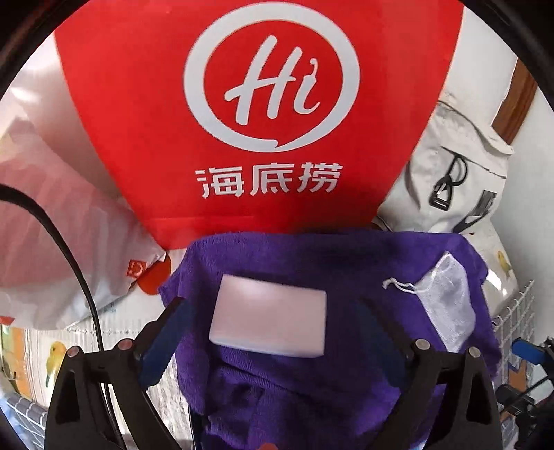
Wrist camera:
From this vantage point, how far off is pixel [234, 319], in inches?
5.4
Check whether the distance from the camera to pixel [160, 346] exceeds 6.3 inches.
no
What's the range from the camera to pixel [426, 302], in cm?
18.4
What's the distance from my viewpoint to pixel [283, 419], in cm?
12.4
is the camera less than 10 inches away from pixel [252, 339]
yes
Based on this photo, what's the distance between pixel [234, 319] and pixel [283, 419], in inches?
3.7
